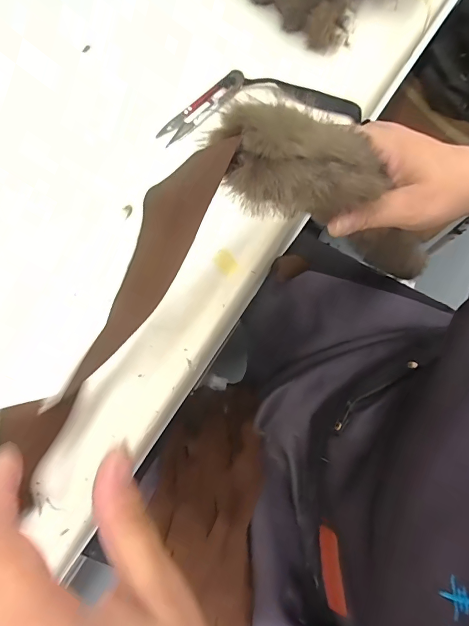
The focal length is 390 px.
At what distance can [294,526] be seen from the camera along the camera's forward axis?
384 mm

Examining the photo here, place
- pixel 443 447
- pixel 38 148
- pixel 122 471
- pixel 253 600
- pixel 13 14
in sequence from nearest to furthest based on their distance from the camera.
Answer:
pixel 122 471
pixel 443 447
pixel 253 600
pixel 13 14
pixel 38 148

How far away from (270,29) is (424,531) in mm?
456

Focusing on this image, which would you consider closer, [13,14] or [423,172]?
[423,172]

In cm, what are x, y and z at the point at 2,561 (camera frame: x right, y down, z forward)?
(-6.9, 7.4, 11.7)

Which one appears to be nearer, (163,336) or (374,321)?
(163,336)

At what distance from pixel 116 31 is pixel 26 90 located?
200 millimetres

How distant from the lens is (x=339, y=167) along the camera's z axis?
19.9 centimetres

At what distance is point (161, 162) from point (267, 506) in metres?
0.344

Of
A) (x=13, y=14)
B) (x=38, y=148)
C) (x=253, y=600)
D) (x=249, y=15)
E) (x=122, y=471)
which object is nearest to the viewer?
(x=122, y=471)

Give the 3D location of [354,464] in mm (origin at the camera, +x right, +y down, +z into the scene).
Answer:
(100, 127, 330)

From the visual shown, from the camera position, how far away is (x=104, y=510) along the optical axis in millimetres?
143

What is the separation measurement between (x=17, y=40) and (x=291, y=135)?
25.40 inches

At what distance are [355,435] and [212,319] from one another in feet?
0.527

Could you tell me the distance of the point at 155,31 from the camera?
1.711 ft

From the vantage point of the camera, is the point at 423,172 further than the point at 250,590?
No

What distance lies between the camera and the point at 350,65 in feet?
1.496

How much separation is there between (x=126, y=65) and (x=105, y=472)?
61.0 centimetres

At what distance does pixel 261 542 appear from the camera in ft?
1.220

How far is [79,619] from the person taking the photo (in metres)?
0.119

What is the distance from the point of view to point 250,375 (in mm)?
547

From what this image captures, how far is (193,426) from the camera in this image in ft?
1.488

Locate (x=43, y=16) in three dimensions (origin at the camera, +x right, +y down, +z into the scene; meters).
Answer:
(-0.274, -0.426, 0.565)
